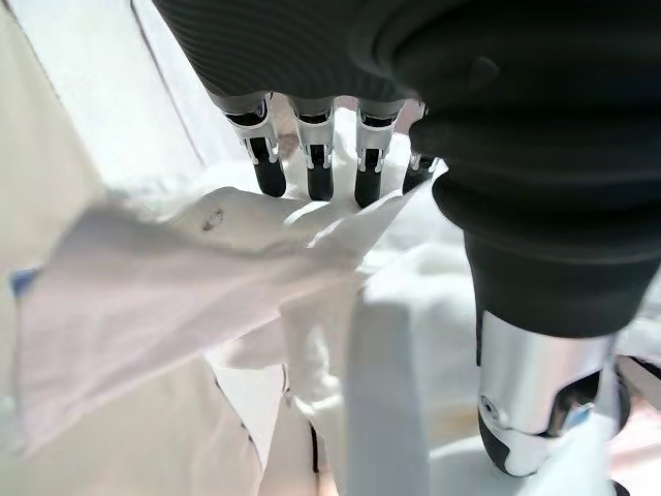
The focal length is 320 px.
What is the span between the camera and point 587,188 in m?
0.051

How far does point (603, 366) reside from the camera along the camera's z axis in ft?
0.243

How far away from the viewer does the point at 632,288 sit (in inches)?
2.41

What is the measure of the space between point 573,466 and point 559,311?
81 millimetres

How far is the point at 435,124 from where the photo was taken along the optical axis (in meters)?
0.063

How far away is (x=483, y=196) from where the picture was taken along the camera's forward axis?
61 mm

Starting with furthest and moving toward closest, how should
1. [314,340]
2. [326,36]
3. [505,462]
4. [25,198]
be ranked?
[25,198], [314,340], [505,462], [326,36]

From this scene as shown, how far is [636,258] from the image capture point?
56 millimetres

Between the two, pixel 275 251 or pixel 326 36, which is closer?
pixel 326 36

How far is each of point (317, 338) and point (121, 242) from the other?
0.074 m

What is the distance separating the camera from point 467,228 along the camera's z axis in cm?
6.8

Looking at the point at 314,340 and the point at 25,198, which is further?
the point at 25,198

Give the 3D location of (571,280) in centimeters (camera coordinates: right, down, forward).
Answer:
(4.4, 0.3, 6.1)

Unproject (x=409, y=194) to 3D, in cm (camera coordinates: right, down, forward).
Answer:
(3.2, -3.2, 14.6)

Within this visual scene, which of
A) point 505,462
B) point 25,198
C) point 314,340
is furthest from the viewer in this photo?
point 25,198

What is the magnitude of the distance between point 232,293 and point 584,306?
10.4cm

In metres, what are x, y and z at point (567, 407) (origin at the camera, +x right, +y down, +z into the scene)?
(0.055, 0.034, 0.078)

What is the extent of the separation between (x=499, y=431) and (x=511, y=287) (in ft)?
0.150

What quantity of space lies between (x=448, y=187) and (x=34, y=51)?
2.325 feet

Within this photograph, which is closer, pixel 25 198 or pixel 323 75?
pixel 323 75

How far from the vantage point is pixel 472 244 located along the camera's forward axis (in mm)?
73

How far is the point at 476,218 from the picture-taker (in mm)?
63
